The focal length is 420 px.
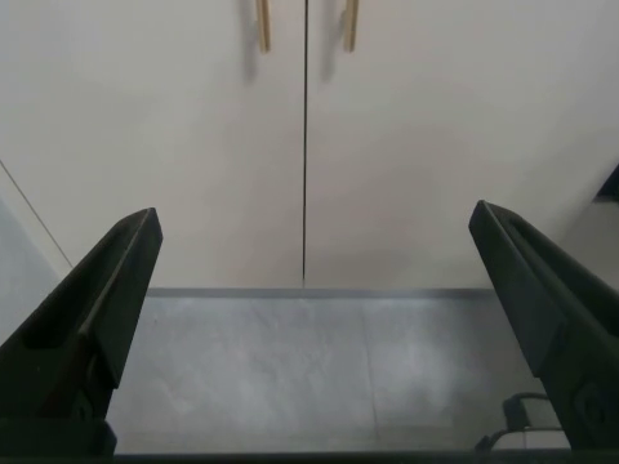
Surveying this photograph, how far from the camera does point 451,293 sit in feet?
2.76

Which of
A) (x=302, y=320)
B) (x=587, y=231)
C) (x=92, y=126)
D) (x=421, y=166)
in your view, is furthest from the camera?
(x=302, y=320)

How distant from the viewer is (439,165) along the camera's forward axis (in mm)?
541

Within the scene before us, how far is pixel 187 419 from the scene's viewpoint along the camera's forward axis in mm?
667

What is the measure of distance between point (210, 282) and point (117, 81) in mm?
365

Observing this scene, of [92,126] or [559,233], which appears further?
[559,233]

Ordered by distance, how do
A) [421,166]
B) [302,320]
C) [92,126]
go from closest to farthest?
1. [92,126]
2. [421,166]
3. [302,320]

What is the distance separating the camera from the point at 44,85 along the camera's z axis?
42.3 centimetres

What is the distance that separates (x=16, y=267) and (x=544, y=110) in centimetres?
70.5

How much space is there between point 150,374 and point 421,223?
1.680 feet

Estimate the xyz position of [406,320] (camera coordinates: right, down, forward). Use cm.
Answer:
(18.5, 16.8, 81.3)

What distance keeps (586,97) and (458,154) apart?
5.54 inches

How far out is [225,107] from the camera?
45.7cm

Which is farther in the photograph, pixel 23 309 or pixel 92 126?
pixel 23 309

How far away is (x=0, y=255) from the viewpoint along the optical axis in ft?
1.77

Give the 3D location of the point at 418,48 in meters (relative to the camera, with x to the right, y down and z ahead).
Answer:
(0.106, -0.180, 0.422)

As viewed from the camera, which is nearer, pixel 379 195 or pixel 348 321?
pixel 379 195

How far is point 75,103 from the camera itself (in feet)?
1.45

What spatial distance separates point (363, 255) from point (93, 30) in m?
0.46

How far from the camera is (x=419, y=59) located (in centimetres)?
43.2

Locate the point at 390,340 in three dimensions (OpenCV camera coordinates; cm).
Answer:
(14.7, 20.0, 78.3)

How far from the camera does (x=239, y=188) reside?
548 mm

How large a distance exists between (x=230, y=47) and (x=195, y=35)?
3.4cm
